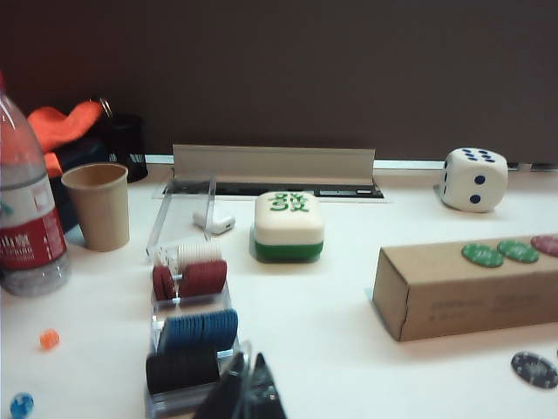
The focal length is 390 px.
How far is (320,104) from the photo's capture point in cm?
71.4

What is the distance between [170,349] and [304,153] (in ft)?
1.536

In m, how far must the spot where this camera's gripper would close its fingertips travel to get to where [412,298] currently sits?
0.298

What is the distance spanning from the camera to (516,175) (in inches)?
30.49

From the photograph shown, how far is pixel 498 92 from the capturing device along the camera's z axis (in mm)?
712

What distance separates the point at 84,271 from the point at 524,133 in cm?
77.5

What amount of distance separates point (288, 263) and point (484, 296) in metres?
0.219

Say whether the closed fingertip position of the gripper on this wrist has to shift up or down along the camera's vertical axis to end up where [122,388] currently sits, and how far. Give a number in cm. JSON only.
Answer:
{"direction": "down", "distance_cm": 10.9}

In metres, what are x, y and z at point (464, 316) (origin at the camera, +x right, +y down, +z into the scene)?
(0.172, 0.102, 0.385)

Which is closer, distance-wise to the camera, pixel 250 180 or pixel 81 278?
pixel 81 278

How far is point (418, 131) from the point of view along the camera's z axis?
0.744 metres

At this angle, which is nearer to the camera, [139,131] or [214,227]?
[214,227]

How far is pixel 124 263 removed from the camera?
0.485 meters

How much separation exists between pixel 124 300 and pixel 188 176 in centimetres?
34.0

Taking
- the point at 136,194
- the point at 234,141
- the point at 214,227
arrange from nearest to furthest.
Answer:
1. the point at 214,227
2. the point at 136,194
3. the point at 234,141

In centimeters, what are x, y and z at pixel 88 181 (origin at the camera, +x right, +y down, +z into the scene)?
(-25.0, -3.7, 50.3)

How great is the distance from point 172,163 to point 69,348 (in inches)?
18.29

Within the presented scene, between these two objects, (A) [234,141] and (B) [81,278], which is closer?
(B) [81,278]

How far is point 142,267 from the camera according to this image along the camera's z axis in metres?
0.479

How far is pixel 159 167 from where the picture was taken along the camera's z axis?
767 millimetres

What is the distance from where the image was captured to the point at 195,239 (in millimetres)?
536

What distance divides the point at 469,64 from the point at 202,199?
0.510 m

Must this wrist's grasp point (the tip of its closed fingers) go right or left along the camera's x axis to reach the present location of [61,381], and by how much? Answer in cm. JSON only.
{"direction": "left", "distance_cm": 18.1}

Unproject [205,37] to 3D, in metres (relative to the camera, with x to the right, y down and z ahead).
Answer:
(-0.134, -0.286, 0.656)

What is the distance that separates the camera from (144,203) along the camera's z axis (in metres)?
0.627

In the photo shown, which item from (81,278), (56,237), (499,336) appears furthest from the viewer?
(81,278)

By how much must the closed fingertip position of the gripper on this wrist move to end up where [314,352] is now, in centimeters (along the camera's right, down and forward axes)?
(3.5, 9.4, 27.5)
